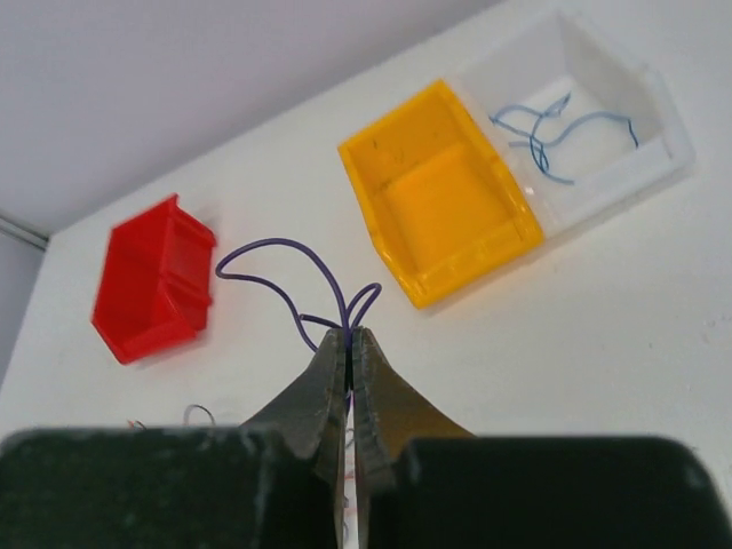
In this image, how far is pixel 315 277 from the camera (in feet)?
1.76

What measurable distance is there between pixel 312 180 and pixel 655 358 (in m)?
0.42

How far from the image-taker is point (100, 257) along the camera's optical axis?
0.77 m

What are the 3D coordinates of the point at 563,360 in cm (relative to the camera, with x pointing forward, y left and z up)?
(38.3, -15.1, -6.6)

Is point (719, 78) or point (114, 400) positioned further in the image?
point (114, 400)

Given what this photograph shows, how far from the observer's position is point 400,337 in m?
0.46

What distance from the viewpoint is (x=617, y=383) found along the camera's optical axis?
359 mm

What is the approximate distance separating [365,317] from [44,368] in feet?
1.72

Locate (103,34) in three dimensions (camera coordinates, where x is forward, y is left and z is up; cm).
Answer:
(60.8, 33.4, 30.4)

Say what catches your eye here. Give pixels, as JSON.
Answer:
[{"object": "dark purple cable", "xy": [270, 255]}]

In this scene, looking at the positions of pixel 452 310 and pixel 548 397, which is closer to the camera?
pixel 548 397

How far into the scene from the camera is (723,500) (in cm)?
30.4

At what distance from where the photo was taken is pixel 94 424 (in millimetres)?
593

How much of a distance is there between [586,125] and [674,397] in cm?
25.4

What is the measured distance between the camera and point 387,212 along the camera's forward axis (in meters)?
0.49

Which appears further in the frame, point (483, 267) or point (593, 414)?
point (483, 267)

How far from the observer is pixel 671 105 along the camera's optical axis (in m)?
0.36

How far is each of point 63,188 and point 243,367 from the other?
1.791ft
